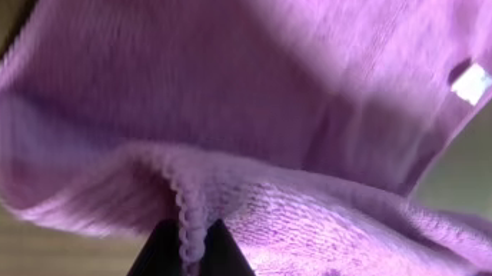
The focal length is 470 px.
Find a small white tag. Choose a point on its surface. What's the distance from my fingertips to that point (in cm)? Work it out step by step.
Where the fingertips would meet: pixel (178, 239), depth ≈ 9.5 cm
Small white tag: pixel (472, 83), depth ≈ 29.7 cm
Ahead = object depth - fingertip depth = 29.7 - 9.5 = 20.2 cm
Right of the fingertips ≈ 18.7 cm
Down from the fingertips ≈ -2.8 cm
Straight-line distance = sqrt(ahead^2 + right^2 + down^2) = sqrt(20.2^2 + 18.7^2 + (-2.8)^2) = 27.7 cm
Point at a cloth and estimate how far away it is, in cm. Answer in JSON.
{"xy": [272, 7], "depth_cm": 17.9}
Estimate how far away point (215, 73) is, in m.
0.18
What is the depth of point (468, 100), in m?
0.30
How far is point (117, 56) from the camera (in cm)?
14.9
